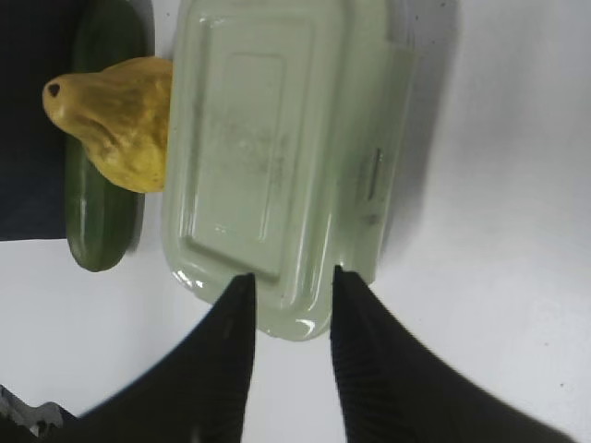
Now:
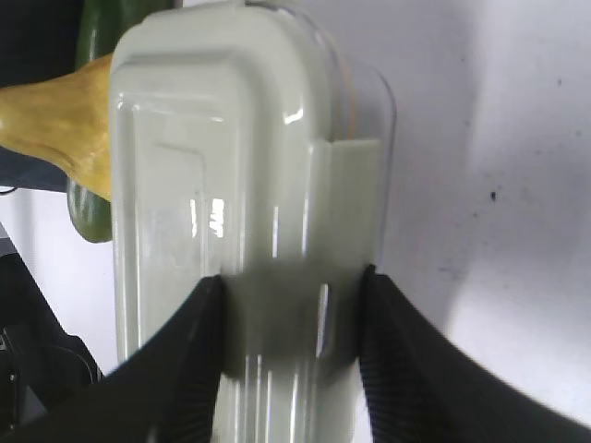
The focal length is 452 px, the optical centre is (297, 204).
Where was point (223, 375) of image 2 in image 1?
on the gripper
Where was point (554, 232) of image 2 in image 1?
[446, 98]
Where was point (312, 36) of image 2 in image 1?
out of view
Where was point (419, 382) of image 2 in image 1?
on the gripper
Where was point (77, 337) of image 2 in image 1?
[50, 407]
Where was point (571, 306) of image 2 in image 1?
[467, 137]
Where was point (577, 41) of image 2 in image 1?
out of view
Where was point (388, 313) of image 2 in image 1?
on the gripper
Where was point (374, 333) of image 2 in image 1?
on the gripper
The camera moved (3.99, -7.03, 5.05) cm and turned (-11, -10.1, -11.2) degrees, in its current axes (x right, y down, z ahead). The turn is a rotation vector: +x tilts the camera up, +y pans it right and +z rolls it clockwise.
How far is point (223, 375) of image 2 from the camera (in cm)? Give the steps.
Same point in image 1: it moves with the camera, so can't triangulate
Depth by eye: about 10.1 cm
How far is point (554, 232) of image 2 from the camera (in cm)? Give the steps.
Same point in image 1: (446, 98)
Lens distortion: small
Corrected for the turn = (446, 98) rotated by (11, 10.1, 11.2) degrees = (584, 33)
Parallax in y = 33 - 232 = -199 px
Pixels from centre = 33 - 204 = -171 px
Depth = (focal length * move down - pixels from centre * move ahead) / parallax = (452 * (-7.03) - (-171) * 5.05) / (-199) = (-3177.56 - (-863.55)) / (-199) = -2314.01 / (-199) = 11.6 cm
